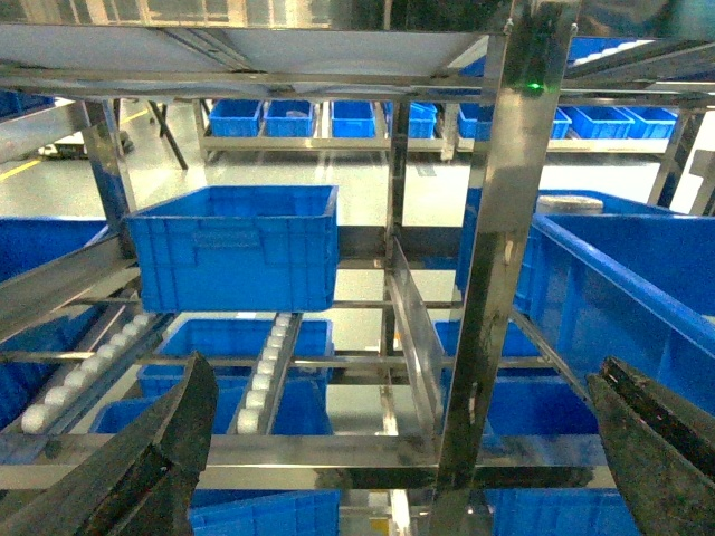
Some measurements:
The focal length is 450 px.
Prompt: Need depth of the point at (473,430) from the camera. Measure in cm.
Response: It's about 41.6 centimetres away.

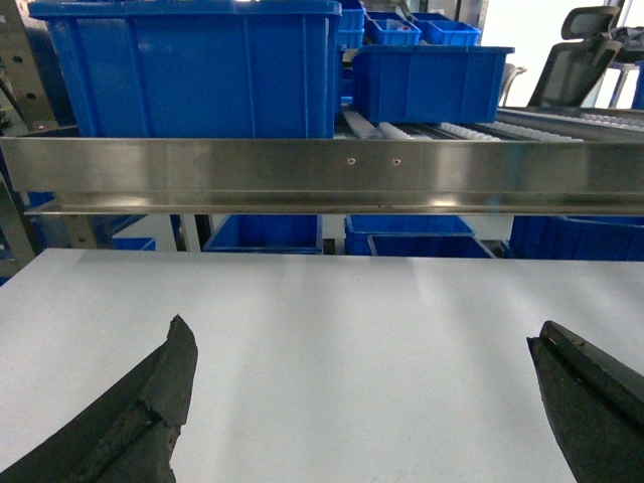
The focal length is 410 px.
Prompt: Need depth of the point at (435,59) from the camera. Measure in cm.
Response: It's about 93.2 centimetres away.

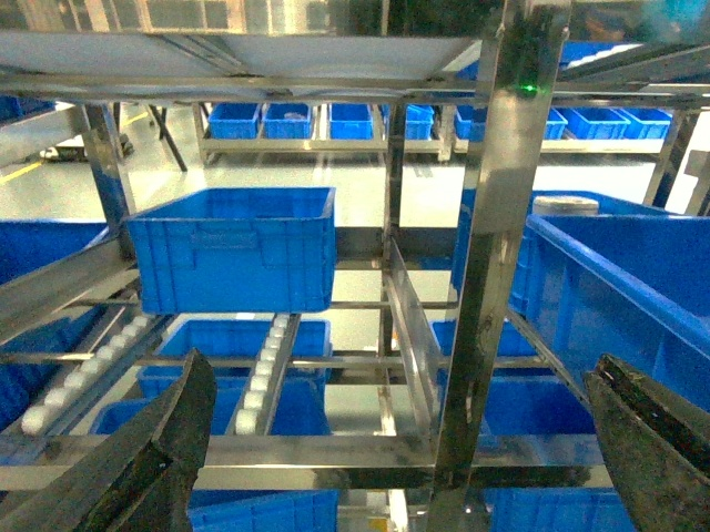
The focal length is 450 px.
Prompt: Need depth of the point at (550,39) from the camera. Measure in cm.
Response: It's about 25.1 centimetres away.

